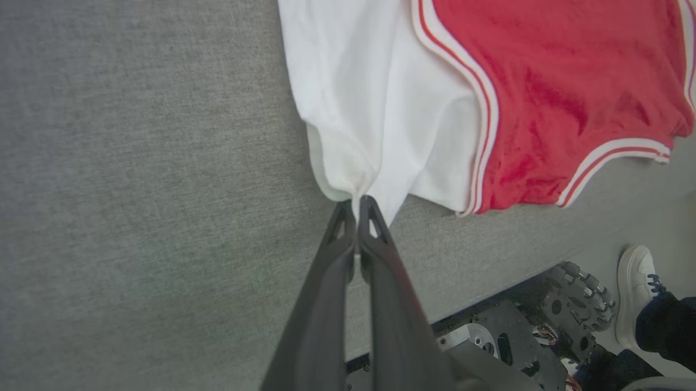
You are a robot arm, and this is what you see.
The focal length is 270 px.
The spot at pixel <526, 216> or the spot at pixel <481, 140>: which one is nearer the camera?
the spot at pixel <481, 140>
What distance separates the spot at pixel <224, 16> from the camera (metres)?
~0.111 meters
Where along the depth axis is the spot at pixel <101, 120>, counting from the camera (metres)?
~0.099 meters
